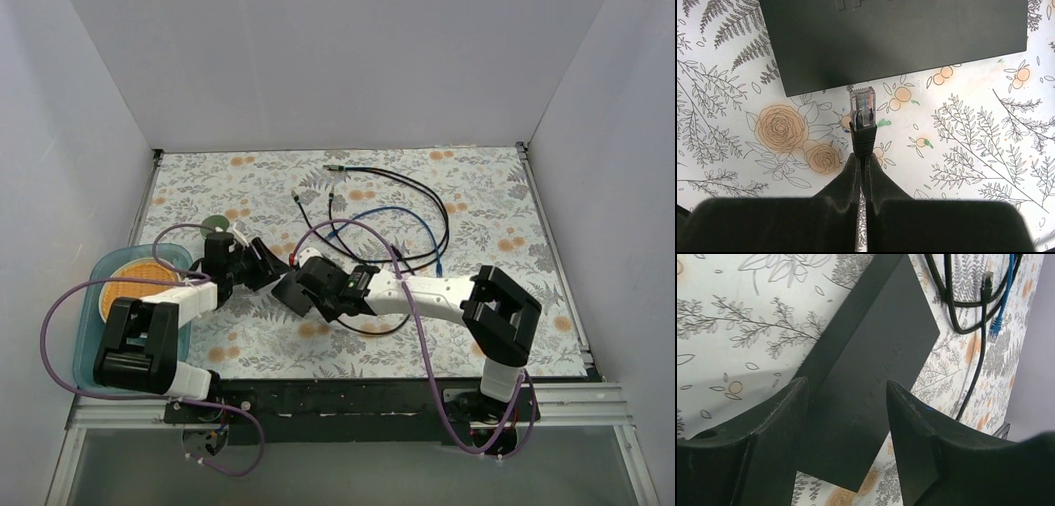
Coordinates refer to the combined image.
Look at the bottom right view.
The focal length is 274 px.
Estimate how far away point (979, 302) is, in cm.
37.1
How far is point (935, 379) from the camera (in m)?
0.334
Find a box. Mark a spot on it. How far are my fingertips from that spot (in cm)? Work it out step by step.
Where the fingertips would meet: at (846, 385), depth ≈ 14.9 cm
Box: at (871, 343), depth ≈ 18.3 cm
Forward = object depth - fingertip depth = 18.3 - 14.9 = 3.4 cm
Right of the fingertips ≈ 1.6 cm
Down from the fingertips ≈ -2.4 cm
Distance = sqrt(forward^2 + right^2 + down^2) = sqrt(3.4^2 + 1.6^2 + (-2.4)^2) = 4.5 cm
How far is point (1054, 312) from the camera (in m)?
0.660
